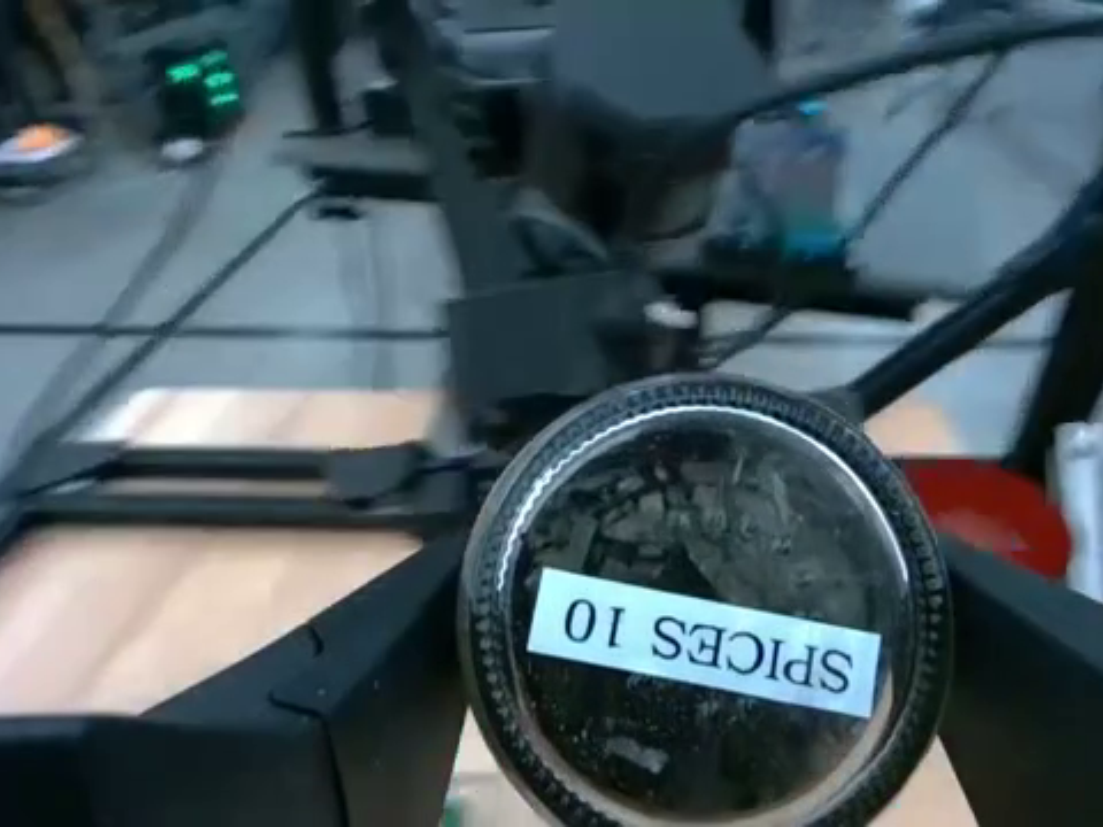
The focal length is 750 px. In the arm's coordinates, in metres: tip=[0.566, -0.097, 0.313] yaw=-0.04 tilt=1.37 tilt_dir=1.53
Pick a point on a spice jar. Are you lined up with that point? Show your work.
Spice jar: pixel (699, 609)
Going straight down, the gripper lands at: (681, 550)
Gap right in the picture ~ -0.001 m
Gap up in the picture ~ -0.023 m
Picture right, in the arm's axes = (cos(yaw), sin(yaw)) = (cos(-0.04), sin(-0.04)) = (0.999, -0.040)
Picture up, in the arm's axes = (-sin(yaw), cos(yaw)) = (0.040, 0.999)
Move = gap right * picture right + gap up * picture up = -0.001 * (0.999, -0.040) + (-0.023) * (0.040, 0.999) = (-0.002, -0.023) m
Target = tip + move = (0.566, -0.097) + (-0.002, -0.023) = (0.564, -0.120) m
Distance to move = sqrt((-0.002)**2 + (-0.023)**2) = 0.023 m
Lined up (within 0.02 m)? 0.023 >= 0.02, so no
